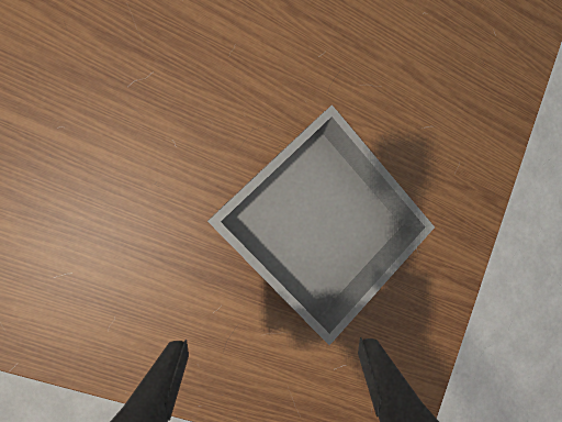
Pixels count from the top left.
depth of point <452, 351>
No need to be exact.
13 in.
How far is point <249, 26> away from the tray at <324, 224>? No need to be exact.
7 in.
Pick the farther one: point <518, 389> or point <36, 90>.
Point <518, 389>.
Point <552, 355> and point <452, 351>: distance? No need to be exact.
49 in.
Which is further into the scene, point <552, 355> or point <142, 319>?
Point <552, 355>.
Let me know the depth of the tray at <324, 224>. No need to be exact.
11 in.
